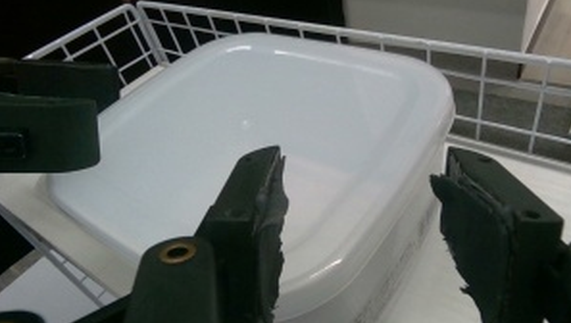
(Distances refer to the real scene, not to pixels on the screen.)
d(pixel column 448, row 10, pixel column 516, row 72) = 0.36 meters.
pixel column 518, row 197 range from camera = 0.08 meters.
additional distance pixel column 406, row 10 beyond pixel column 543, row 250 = 1.62 meters.
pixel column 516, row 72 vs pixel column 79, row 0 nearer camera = Pixel column 79, row 0.
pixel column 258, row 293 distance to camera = 0.08 meters.
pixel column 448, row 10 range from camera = 1.58 meters.
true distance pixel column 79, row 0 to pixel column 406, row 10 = 1.19 meters.
